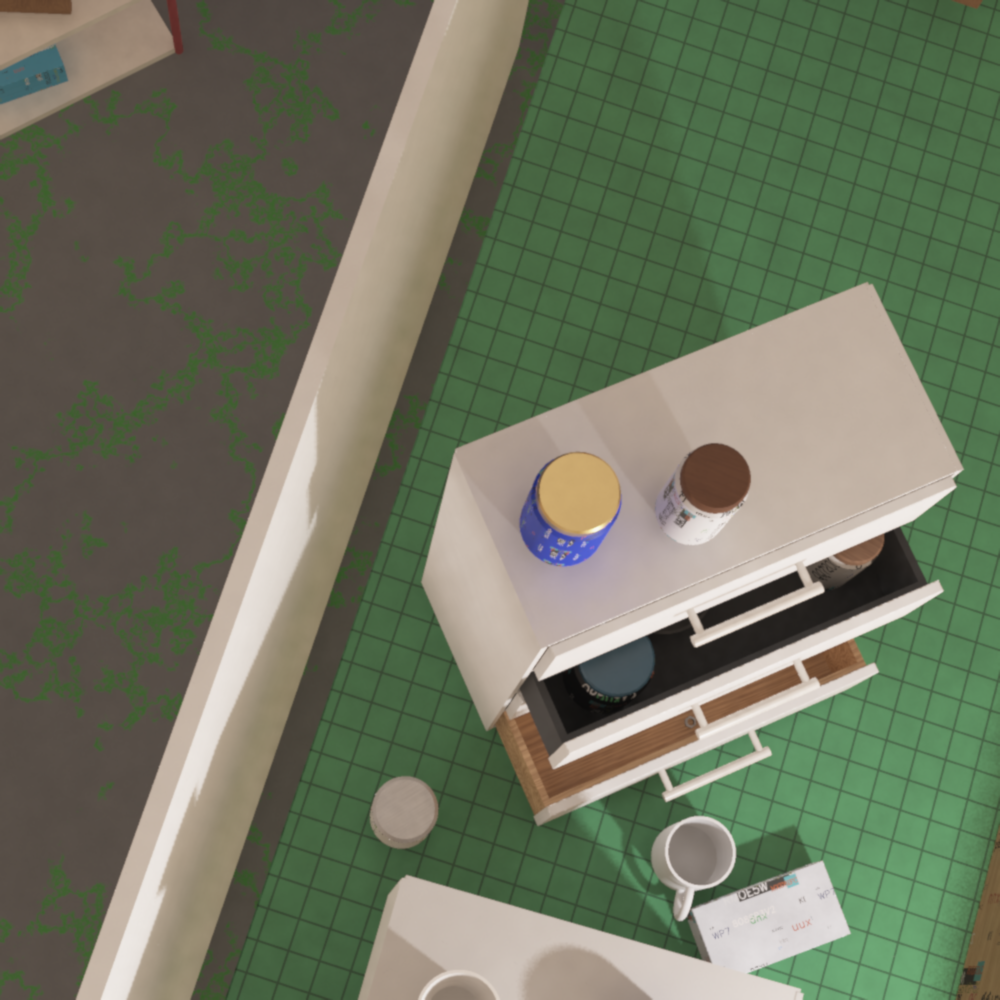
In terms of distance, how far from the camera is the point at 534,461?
185.2cm

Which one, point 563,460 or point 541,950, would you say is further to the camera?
point 541,950

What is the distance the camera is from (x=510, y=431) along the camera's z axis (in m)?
1.857

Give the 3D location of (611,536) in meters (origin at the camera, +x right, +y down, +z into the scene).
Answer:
(0.101, 0.033, 1.842)

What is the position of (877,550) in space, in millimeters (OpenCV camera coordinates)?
(376, 50, 2029)

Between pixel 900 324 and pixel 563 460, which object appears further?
pixel 900 324

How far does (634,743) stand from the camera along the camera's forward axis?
7.925 feet

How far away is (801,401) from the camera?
188.7 cm

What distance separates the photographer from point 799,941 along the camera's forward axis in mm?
2337

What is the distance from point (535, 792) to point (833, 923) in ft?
1.247

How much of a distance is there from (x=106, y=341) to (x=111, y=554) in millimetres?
343

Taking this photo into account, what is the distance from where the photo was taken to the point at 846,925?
7.695 ft

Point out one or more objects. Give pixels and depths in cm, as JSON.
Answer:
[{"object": "jar", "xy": [611, 677], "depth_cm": 200.0}]

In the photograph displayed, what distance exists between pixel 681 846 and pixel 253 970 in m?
0.517

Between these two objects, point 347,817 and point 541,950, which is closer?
point 541,950

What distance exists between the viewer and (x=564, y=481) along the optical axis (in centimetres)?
171.4

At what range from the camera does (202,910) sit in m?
2.626

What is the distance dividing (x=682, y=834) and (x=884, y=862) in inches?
9.64
